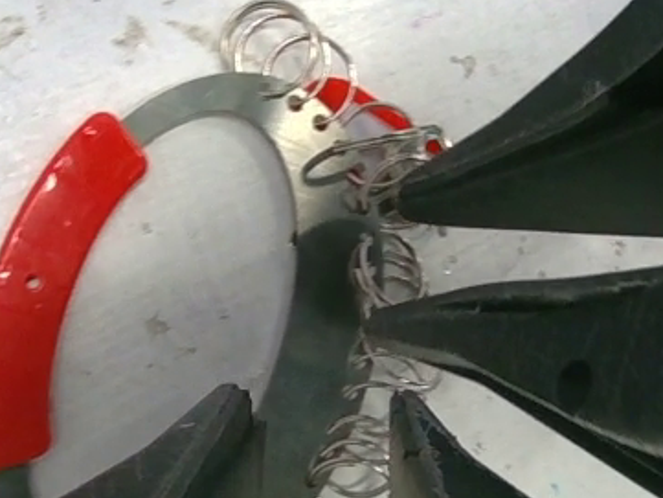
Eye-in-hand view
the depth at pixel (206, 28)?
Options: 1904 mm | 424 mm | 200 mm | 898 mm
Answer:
200 mm
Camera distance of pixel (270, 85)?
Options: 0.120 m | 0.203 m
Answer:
0.203 m
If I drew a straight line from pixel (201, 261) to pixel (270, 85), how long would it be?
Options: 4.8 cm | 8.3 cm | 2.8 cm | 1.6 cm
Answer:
4.8 cm
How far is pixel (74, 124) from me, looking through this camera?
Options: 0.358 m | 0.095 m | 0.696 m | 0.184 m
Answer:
0.184 m
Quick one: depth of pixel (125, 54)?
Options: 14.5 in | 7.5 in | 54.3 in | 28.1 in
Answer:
7.5 in
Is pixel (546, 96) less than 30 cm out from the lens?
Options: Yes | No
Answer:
Yes
